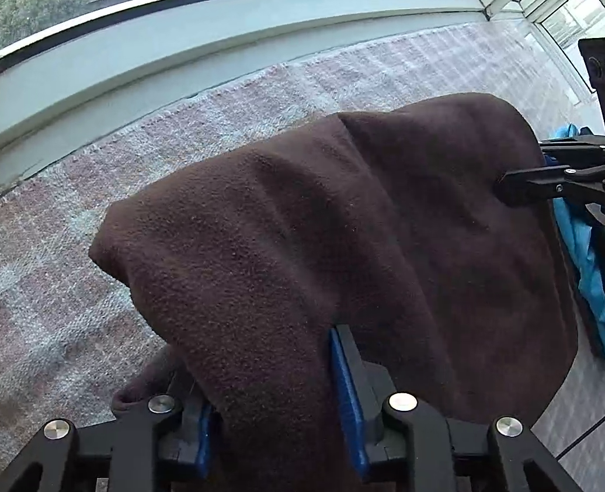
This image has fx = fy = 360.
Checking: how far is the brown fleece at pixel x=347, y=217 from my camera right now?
12.4 centimetres
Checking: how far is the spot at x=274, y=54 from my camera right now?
22.5 centimetres
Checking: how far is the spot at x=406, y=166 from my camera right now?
15.6 centimetres
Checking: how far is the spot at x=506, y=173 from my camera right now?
19.5 centimetres
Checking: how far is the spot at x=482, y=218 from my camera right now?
18.1 centimetres
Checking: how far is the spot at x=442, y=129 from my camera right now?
17.0 centimetres
